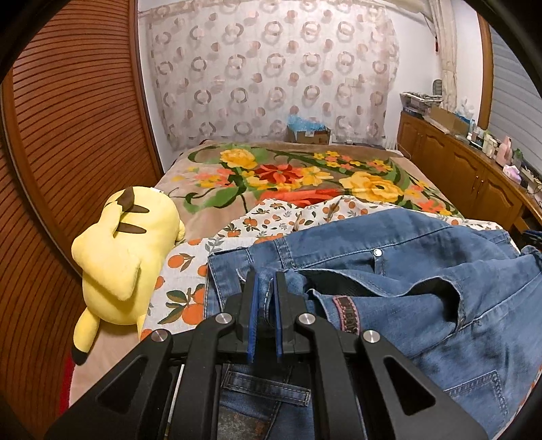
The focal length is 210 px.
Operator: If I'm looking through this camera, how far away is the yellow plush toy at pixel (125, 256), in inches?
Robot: The yellow plush toy at pixel (125, 256) sits about 13.9in away.
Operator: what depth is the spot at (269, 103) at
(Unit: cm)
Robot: 159.3cm, roughly.
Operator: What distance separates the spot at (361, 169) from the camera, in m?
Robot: That's 0.968m.
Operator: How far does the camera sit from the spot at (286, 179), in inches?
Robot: Somewhere near 34.3in.
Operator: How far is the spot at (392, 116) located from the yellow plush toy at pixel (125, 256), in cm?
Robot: Roughly 229.7cm in a straight line.
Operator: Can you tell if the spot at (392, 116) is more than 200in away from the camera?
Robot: No.
